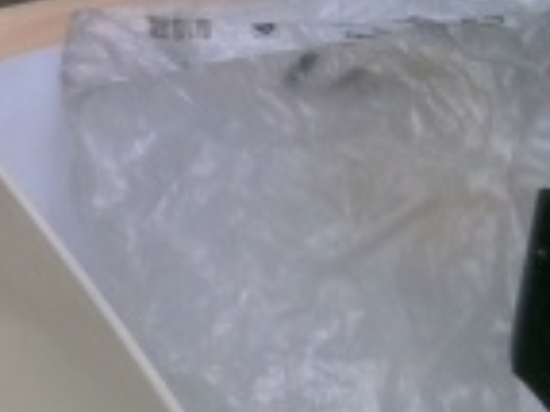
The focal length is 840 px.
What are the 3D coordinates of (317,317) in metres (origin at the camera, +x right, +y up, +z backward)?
(0.015, -0.043, -0.340)

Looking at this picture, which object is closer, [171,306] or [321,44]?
[171,306]

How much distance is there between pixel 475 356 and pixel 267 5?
0.261 m

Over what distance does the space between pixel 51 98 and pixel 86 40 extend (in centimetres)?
4.6

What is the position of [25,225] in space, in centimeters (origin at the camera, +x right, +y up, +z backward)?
(-7.1, -0.6, -23.1)

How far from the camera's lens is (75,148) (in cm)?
40.2

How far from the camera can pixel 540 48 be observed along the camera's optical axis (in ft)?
1.045

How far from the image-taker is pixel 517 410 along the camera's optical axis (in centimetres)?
32.3

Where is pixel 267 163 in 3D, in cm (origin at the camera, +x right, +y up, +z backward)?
(-0.5, 2.0, -40.9)

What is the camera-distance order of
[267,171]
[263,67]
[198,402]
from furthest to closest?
1. [263,67]
2. [267,171]
3. [198,402]

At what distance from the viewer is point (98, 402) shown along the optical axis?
216 millimetres

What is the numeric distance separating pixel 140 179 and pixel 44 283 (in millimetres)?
161

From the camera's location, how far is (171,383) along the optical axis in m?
0.305

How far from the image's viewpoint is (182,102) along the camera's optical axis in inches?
16.96

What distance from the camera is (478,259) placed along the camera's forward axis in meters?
0.383

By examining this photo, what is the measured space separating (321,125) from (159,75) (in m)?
0.089

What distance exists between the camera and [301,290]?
35.0 cm

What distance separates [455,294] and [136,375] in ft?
0.647

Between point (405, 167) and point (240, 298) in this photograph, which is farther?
point (405, 167)

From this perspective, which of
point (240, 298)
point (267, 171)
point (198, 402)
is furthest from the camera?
point (267, 171)

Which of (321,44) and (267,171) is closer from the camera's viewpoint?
(267,171)

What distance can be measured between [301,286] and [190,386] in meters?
0.069

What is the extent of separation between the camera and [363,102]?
17.54 inches
